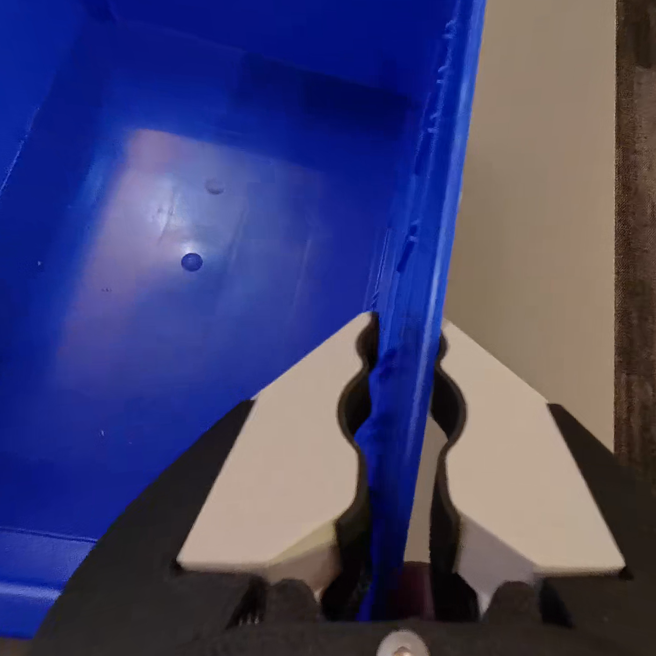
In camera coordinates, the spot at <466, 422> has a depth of 8 cm.
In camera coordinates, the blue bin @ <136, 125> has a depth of 26 cm.
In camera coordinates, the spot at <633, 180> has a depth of 138 cm.
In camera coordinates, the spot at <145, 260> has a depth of 23 cm.
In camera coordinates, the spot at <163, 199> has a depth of 24 cm.
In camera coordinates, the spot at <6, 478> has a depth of 20 cm.
